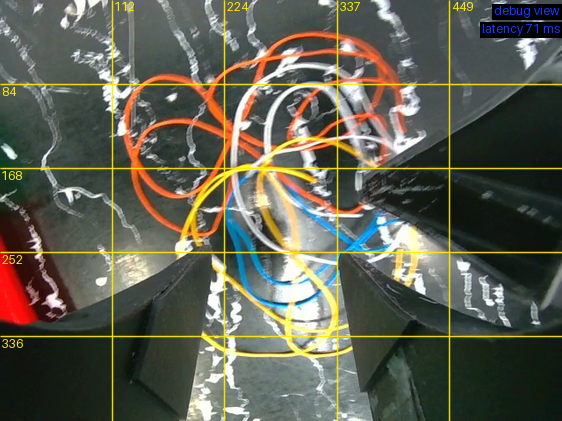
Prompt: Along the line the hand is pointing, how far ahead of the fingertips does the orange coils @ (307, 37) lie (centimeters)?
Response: around 15.9 cm

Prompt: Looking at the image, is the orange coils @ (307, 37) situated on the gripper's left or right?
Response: right

